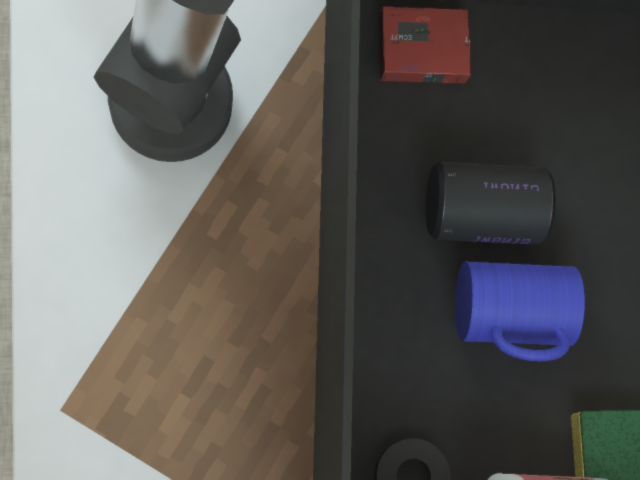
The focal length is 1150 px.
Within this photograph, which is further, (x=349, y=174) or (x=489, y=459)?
(x=489, y=459)

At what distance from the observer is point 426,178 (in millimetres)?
1135

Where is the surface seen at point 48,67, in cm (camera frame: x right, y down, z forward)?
(-26.5, -16.8, 112.3)

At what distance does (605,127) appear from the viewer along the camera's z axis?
1.166 meters

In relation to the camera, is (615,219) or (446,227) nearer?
(446,227)

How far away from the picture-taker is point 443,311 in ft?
3.630

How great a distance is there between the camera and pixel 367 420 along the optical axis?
1075 millimetres

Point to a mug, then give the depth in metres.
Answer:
(520, 307), 1.040 metres

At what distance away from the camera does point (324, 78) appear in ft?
3.747

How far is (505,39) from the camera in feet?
3.860

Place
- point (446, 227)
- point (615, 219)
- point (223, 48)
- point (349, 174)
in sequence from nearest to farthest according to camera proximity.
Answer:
point (349, 174)
point (223, 48)
point (446, 227)
point (615, 219)

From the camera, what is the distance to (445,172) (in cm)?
106.5

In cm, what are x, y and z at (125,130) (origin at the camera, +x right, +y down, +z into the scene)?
(-18.3, -10.3, 108.2)

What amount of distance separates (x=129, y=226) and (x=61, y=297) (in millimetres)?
92

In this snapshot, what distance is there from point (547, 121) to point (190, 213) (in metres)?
0.371

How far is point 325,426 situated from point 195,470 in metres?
0.150

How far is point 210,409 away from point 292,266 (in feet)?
0.512

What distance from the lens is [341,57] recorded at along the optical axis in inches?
39.05
